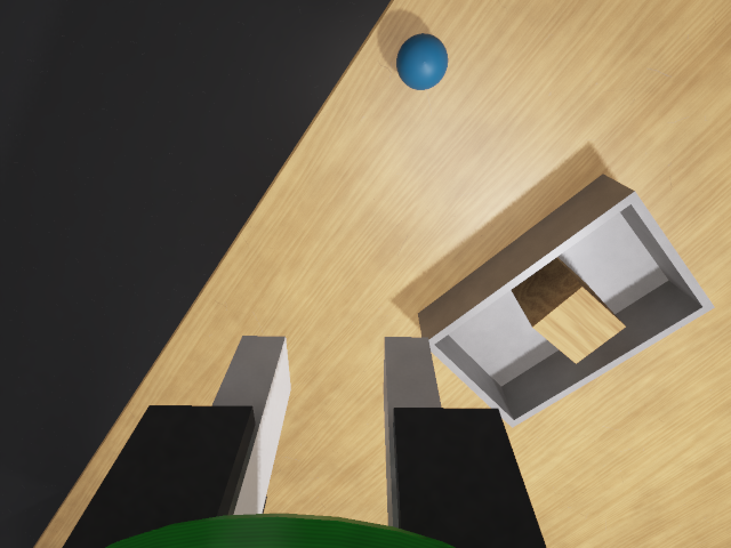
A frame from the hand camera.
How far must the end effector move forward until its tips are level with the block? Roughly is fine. 213 mm
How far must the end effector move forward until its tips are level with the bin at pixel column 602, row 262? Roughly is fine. 290 mm
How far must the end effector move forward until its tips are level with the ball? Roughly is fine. 256 mm
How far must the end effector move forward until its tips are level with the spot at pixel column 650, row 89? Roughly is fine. 295 mm
